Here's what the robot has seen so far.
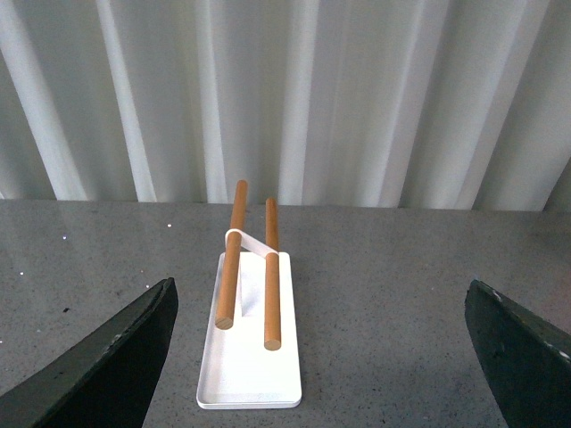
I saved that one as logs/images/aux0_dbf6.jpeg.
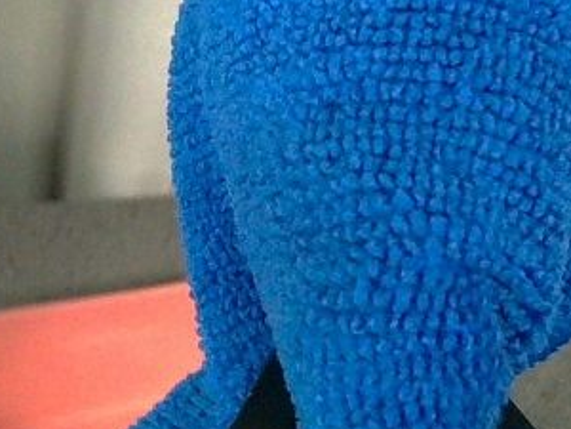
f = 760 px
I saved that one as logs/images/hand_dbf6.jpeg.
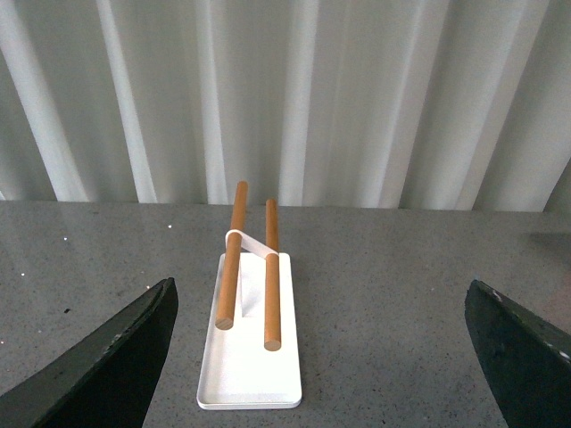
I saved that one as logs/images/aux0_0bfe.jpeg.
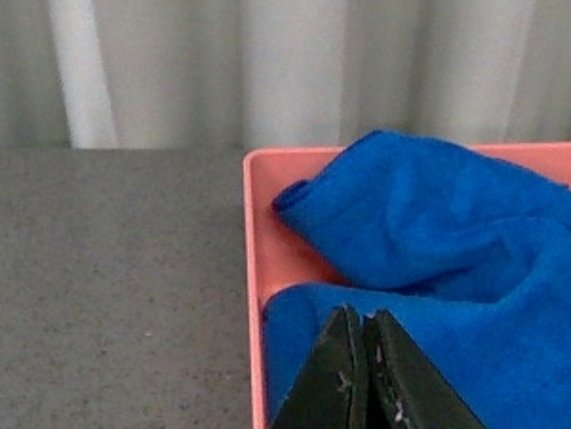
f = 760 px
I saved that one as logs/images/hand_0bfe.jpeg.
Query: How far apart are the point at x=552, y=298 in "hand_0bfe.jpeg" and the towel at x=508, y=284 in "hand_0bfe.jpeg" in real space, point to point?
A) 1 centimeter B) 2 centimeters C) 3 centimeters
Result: C
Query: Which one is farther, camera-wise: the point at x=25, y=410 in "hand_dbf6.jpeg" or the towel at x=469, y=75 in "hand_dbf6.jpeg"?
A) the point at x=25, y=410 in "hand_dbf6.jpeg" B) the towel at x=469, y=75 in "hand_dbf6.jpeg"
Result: A
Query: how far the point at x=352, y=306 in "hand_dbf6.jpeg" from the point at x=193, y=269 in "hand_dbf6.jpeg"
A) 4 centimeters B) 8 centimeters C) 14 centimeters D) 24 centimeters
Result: A
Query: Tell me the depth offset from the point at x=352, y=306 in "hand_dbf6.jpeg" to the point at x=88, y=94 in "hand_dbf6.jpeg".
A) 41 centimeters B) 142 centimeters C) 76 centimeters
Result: A
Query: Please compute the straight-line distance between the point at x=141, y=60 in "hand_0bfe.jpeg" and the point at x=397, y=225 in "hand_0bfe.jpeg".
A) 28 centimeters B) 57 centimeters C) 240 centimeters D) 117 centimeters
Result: A
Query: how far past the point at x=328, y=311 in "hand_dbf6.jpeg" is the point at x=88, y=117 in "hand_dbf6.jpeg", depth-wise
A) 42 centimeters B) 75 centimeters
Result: A
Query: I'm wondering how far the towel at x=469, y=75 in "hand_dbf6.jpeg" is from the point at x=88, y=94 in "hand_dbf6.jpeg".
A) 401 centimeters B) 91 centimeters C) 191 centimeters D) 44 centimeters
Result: D
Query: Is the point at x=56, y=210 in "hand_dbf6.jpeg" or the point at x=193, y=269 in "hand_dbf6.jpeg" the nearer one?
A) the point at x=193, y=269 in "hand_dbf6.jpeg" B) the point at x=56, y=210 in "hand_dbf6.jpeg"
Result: A
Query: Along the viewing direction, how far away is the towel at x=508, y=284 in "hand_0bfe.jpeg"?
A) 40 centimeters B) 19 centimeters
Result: A
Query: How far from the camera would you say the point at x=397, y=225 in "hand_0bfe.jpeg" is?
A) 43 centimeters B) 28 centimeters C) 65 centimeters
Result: A
